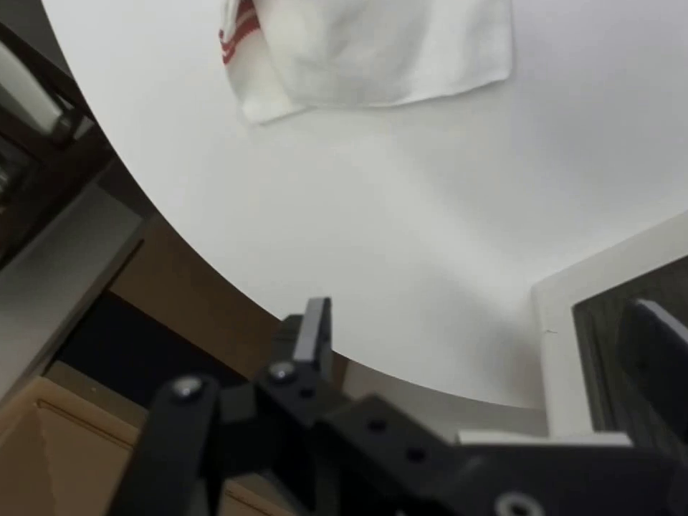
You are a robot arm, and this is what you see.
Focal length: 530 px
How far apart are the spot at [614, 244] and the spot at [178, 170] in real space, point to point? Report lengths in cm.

About 41.4 centimeters

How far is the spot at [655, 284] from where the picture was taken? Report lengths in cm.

About 40.8 centimeters

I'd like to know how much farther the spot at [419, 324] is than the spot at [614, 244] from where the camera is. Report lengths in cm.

About 13.1 centimeters

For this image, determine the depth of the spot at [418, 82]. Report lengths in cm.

About 40.0 centimeters

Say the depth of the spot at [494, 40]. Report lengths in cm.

About 36.6 centimeters

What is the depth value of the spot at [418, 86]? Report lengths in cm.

About 40.3 centimeters

